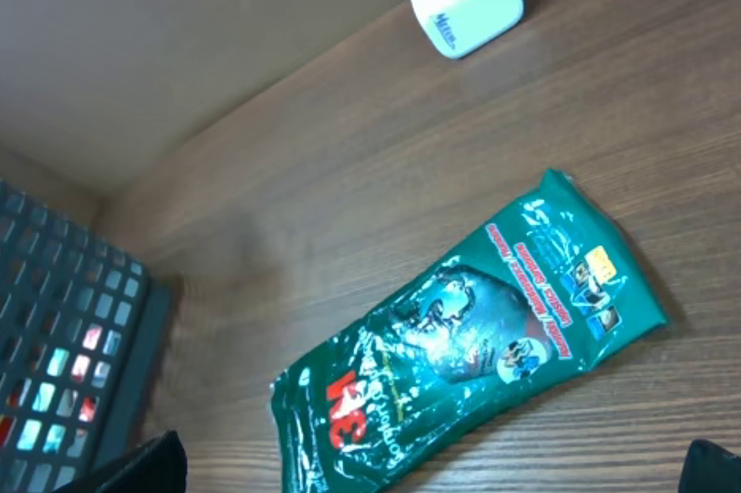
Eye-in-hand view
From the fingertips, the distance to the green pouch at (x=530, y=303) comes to 23 cm.
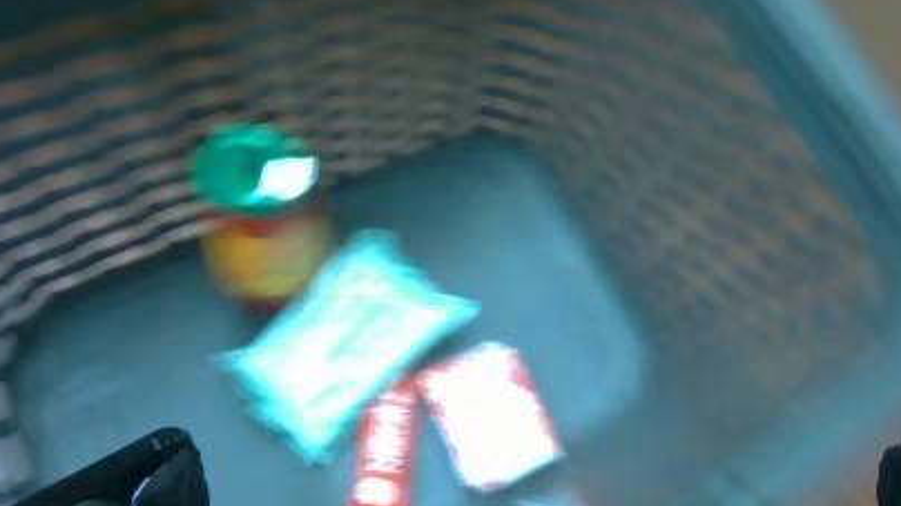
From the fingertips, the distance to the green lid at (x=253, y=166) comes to 27 cm.
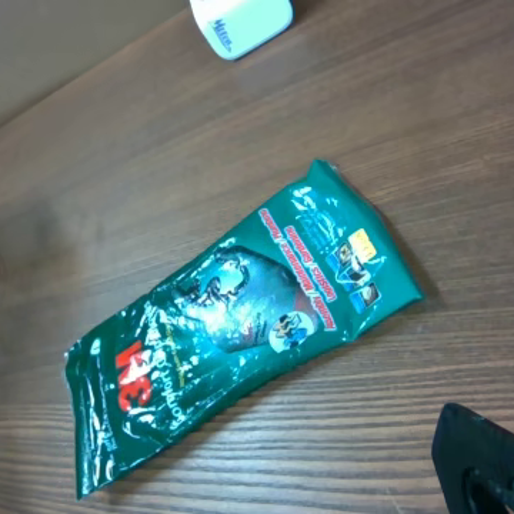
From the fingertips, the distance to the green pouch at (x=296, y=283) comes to 24 cm.
